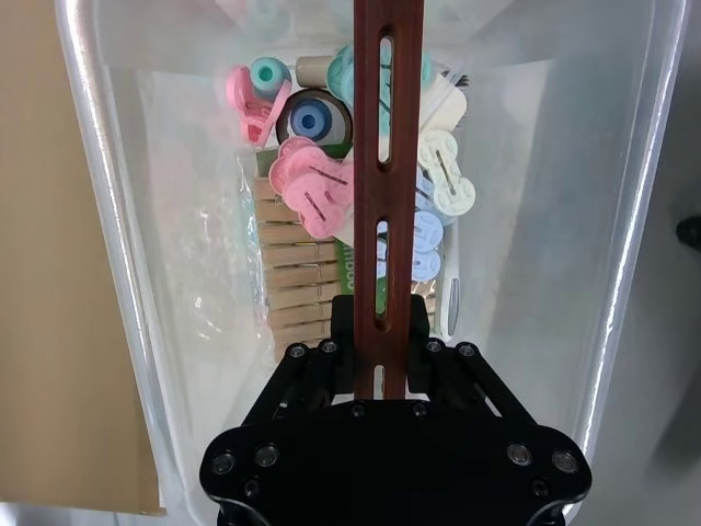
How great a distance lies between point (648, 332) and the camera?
41.28 inches

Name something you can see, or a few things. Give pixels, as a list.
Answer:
- pegs (318, 187)

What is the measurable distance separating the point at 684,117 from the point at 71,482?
3.918 feet

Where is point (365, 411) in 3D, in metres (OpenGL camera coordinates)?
(0.005, -0.042, -0.122)

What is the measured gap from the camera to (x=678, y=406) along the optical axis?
114.0 cm

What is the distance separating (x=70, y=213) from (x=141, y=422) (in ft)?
0.752

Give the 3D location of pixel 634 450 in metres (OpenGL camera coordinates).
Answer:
(0.806, -0.526, -1.197)

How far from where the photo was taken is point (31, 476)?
478 millimetres

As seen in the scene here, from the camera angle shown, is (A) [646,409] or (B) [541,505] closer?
(B) [541,505]

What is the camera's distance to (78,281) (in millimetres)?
412

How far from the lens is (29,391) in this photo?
448 millimetres

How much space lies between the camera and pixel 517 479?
10.3 cm

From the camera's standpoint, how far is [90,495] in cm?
48.4

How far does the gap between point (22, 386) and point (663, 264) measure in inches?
47.49

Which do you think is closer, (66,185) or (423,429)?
(423,429)

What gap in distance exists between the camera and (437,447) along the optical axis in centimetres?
11.1

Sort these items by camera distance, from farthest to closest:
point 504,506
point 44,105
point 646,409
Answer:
point 646,409, point 44,105, point 504,506
